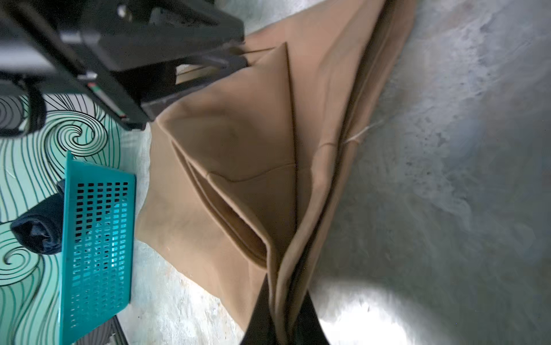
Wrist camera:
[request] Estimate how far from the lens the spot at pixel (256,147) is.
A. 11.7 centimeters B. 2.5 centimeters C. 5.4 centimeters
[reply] A. 11.7 centimeters
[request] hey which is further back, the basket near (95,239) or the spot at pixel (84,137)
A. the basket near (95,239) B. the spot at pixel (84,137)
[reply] B. the spot at pixel (84,137)
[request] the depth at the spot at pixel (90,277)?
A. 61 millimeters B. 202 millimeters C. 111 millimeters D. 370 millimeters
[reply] D. 370 millimeters
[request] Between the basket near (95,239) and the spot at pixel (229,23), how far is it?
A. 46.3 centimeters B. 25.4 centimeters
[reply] A. 46.3 centimeters
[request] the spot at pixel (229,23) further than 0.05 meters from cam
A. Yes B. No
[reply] A. Yes
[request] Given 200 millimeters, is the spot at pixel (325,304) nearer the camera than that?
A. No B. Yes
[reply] B. Yes
